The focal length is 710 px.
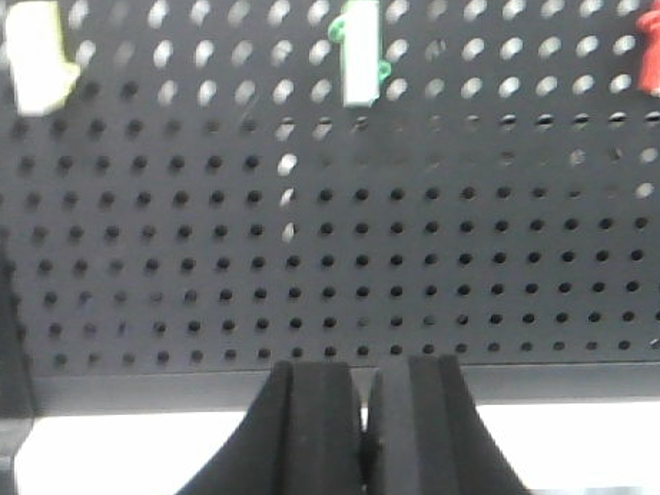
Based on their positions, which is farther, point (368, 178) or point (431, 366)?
point (368, 178)

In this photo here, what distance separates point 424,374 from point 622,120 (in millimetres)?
239

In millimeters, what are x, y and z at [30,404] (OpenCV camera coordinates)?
(-142, 75, 348)

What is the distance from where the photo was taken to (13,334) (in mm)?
335

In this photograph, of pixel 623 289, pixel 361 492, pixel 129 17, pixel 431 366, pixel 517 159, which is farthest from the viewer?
pixel 623 289

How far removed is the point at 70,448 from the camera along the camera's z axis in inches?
13.35

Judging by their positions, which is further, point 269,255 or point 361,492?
point 269,255

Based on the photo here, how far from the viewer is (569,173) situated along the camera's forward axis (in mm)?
307

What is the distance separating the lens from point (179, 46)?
0.288 metres

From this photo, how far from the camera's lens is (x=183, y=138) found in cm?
30.2

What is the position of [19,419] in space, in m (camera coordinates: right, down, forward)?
(-0.148, 0.082, 0.348)

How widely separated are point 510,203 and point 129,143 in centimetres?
16.8

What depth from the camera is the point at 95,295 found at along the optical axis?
1.084ft

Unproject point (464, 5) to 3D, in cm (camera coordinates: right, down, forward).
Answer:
(5.5, -9.9, 28.2)

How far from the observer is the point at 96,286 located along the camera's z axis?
1.079ft

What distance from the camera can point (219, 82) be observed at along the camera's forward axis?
0.962 feet

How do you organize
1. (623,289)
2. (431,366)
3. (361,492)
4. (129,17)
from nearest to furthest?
(361,492)
(431,366)
(129,17)
(623,289)

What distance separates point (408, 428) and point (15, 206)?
271 millimetres

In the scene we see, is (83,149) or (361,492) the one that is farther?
(83,149)

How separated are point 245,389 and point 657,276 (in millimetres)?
203

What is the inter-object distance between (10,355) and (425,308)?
0.194 meters

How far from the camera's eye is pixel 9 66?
0.293 m

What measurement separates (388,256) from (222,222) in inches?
3.01
